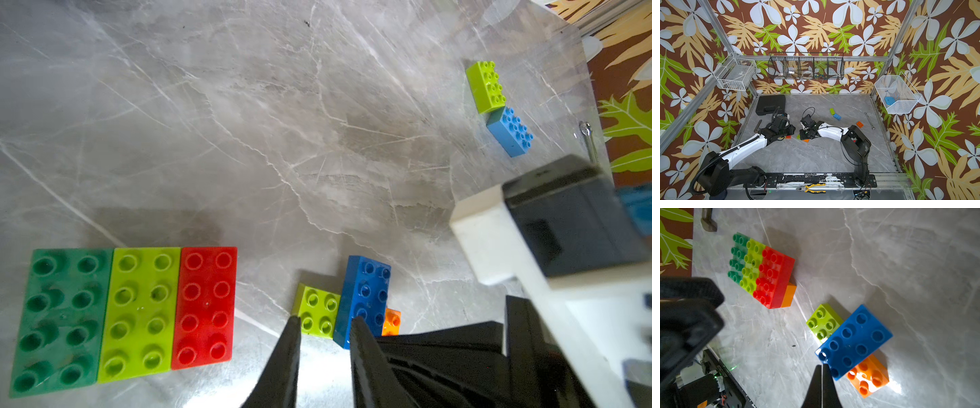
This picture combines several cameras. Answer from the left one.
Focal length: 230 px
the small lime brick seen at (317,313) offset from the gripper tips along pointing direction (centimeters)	6.1
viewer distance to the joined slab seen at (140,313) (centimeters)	12.4
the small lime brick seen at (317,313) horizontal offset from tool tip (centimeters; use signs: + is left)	+0.6
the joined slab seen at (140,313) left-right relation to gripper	left
